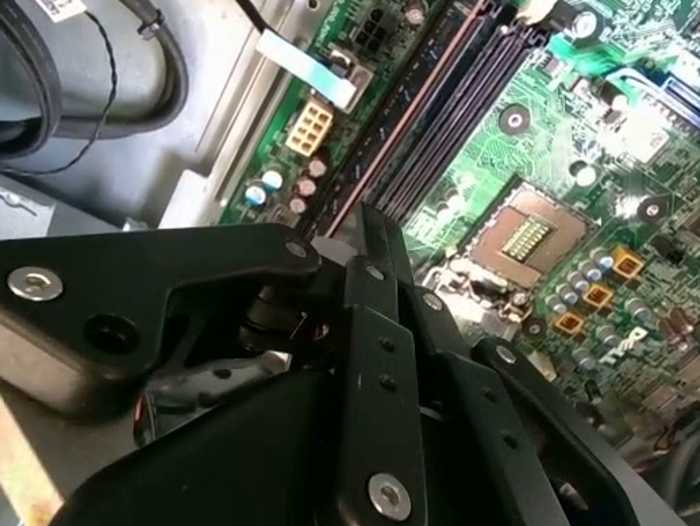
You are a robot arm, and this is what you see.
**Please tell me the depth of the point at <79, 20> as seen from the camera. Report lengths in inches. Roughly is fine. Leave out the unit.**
8

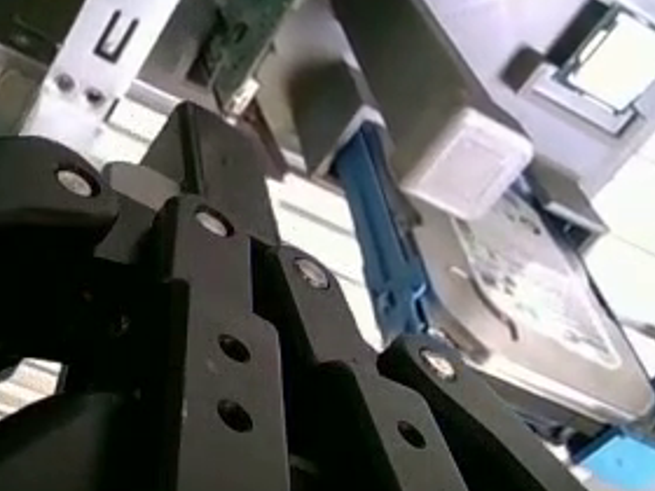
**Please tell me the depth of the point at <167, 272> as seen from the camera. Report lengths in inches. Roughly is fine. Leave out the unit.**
4

